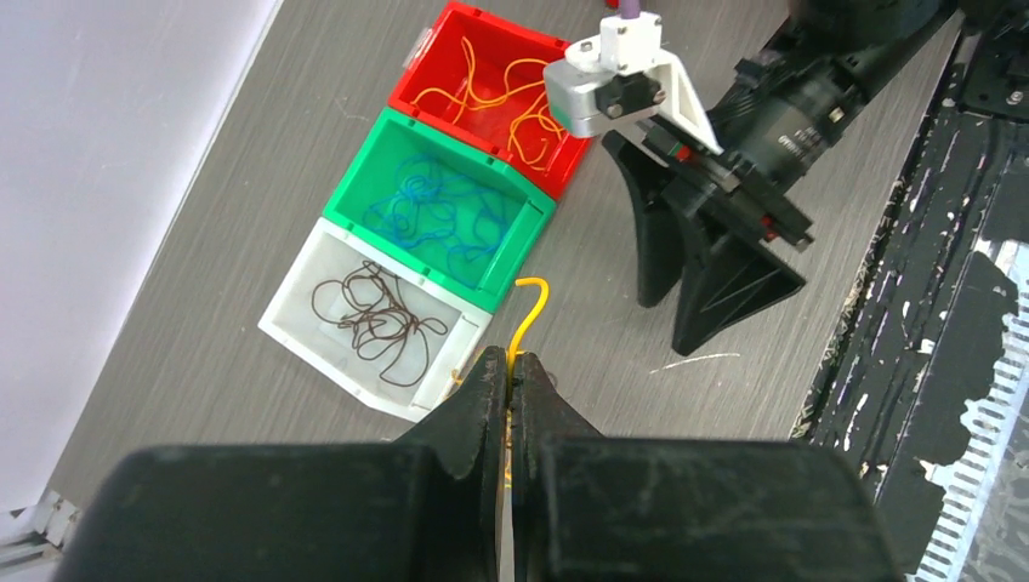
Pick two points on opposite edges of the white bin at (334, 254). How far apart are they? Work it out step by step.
True size ≈ 18.1 cm
Edge pixels: (285, 276), (450, 373)
Apparent size = √((450 − 285)² + (373 − 276)²) = 191 px
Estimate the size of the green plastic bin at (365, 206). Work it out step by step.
True size ≈ 18.4 cm
Edge pixels: (356, 156), (526, 256)
Apparent size = √((526 − 356)² + (256 − 156)²) = 197 px
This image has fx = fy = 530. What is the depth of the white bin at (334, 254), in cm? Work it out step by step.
Distance = focal length × true size ÷ apparent size = 530 × 18.1 ÷ 191 = 50.2 cm
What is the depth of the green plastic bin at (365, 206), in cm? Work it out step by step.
Distance = focal length × true size ÷ apparent size = 530 × 18.4 ÷ 197 = 49.5 cm
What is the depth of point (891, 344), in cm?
43.6
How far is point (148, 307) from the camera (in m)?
0.621
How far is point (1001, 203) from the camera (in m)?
0.431
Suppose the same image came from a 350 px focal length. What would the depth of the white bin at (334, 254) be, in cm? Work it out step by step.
Distance = focal length × true size ÷ apparent size = 350 × 18.1 ÷ 191 = 33.2 cm
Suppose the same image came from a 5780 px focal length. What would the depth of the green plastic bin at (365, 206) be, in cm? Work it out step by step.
Distance = focal length × true size ÷ apparent size = 5780 × 18.4 ÷ 197 = 539.9 cm
